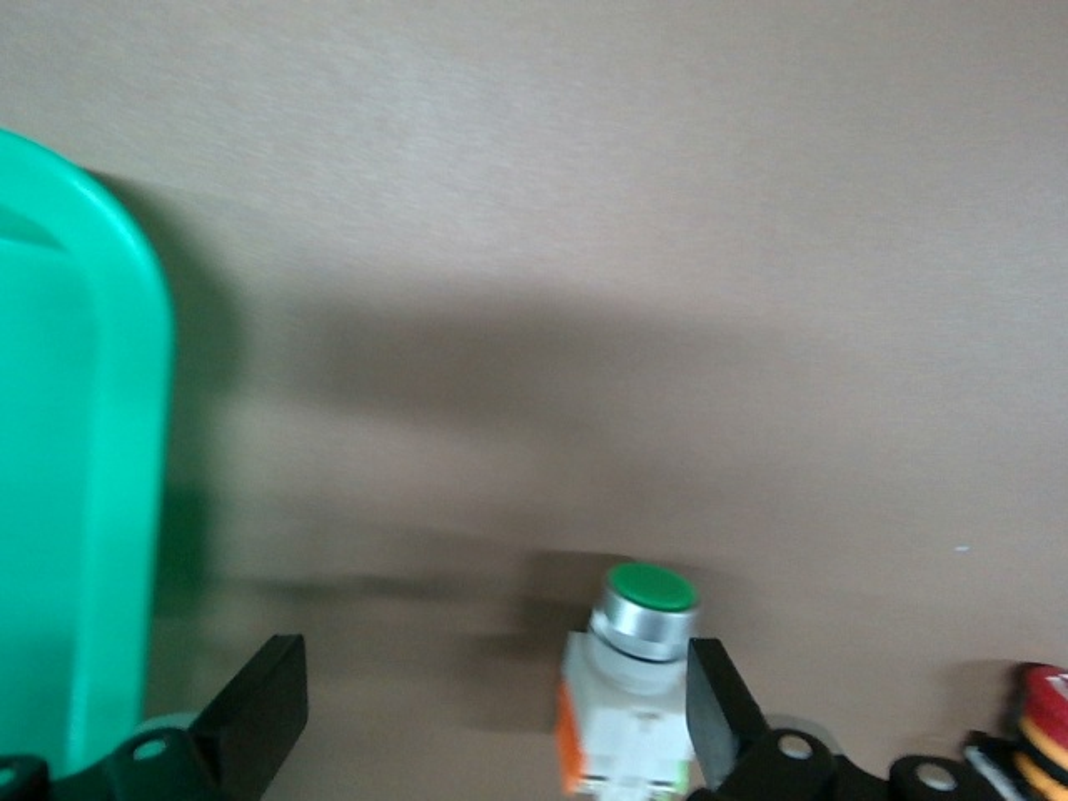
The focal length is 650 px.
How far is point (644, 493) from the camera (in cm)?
19.4
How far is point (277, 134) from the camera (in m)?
0.158
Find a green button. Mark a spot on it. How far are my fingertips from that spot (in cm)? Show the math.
Where the fingertips would meet: at (498, 652), depth ≈ 16.4 cm
Green button: at (654, 588), depth ≈ 18.4 cm
Ahead = object depth - fingertip depth = 18.4 - 16.4 = 2.0 cm
Right of the fingertips ≈ 4.3 cm
Down from the fingertips ≈ -1.1 cm
Straight-line distance = √(ahead² + right² + down²) = √(2.0² + 4.3² + (-1.1)²) = 4.9 cm
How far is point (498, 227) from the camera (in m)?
0.170
